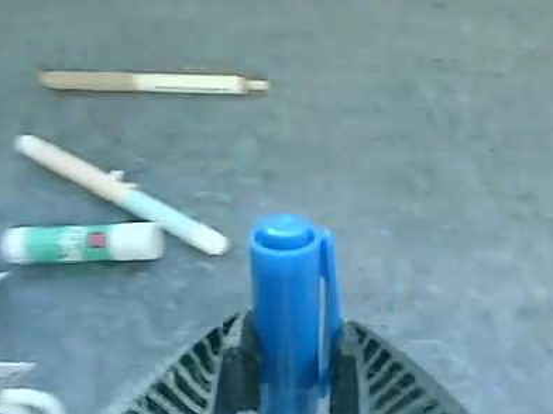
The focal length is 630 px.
Operator: camera to the blue pen at column 285, row 313 distance pls
Robot: 11.9 cm, roughly.
Operator: How far does the camera sit from point column 68, row 209?
Robot: I'd estimate 37.2 cm.
Operator: Depth reading at point column 206, row 393?
Robot: That's 10.7 cm.
Operator: Guess how far point column 466, row 261 is from the lens.
Robot: About 31.9 cm from the camera.
